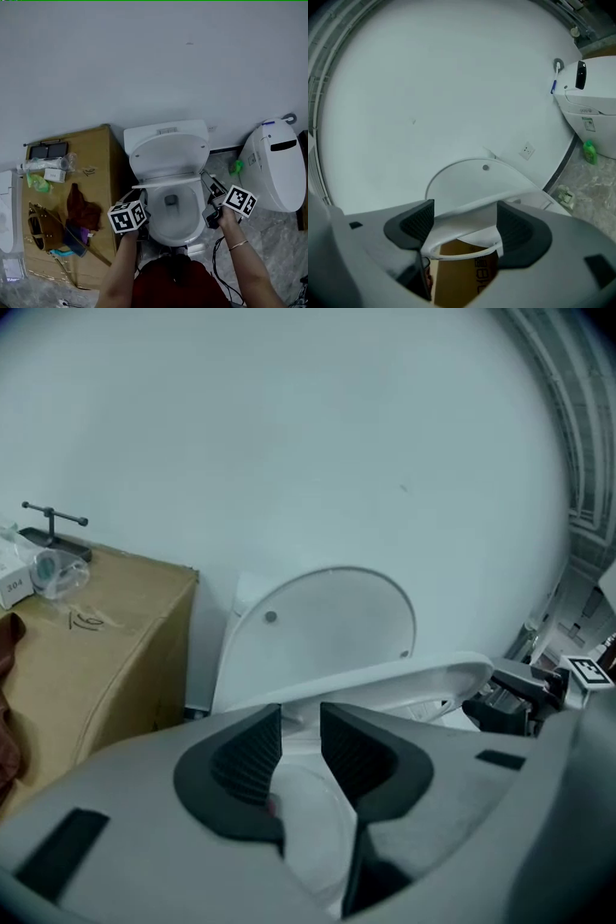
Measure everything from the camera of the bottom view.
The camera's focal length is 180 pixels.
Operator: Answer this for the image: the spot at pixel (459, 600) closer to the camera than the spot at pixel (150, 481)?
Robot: No.
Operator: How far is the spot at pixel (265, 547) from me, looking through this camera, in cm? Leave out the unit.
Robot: 38.8
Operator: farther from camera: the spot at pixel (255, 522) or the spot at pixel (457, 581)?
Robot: spot at pixel (457, 581)
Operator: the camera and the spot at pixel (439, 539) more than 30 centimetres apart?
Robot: Yes.
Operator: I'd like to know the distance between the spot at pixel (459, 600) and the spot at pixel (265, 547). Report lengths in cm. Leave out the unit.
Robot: 78.1
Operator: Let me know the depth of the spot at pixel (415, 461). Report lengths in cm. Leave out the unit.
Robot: 34.7
